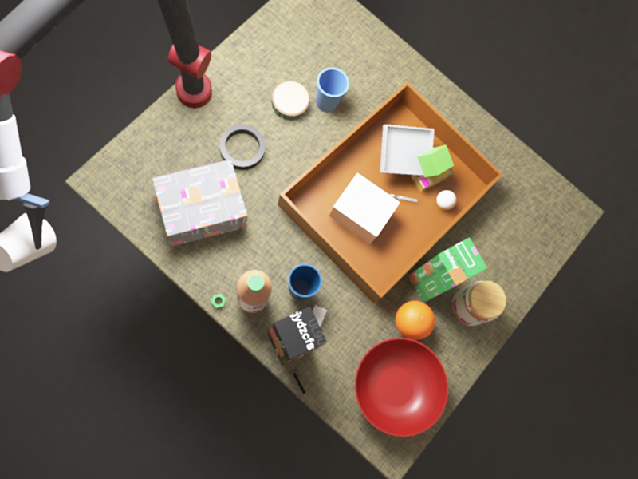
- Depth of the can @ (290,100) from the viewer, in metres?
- Looks like 1.39 meters.
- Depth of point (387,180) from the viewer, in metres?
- Looks like 1.41 meters.
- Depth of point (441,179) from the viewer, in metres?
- Looks like 1.40 meters.
